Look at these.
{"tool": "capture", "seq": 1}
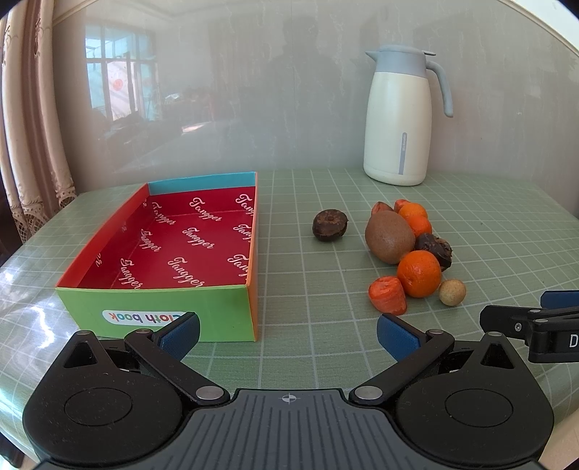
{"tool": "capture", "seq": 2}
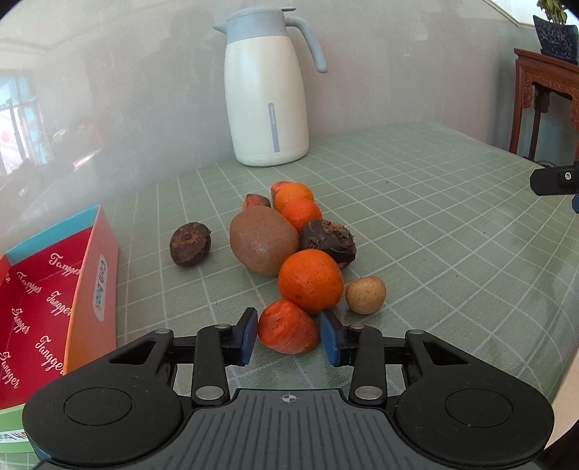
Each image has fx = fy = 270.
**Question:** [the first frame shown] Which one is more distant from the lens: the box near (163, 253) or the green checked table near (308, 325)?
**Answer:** The box.

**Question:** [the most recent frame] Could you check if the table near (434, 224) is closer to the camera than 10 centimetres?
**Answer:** No.

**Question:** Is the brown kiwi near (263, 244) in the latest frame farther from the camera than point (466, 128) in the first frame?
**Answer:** No.

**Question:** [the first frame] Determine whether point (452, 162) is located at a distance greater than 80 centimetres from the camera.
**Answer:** No.

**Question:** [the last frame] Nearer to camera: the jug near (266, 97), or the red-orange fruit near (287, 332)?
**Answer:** The red-orange fruit.

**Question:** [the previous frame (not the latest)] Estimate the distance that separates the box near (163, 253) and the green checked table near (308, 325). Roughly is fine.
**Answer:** 19 centimetres.

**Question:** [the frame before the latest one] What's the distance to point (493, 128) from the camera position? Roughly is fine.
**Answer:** 50 centimetres.

